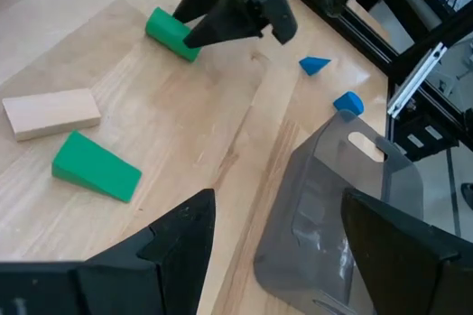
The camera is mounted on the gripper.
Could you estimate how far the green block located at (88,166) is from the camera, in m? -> 0.218 m
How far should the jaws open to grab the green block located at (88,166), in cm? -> 3.2 cm
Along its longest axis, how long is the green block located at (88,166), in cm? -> 6.3 cm
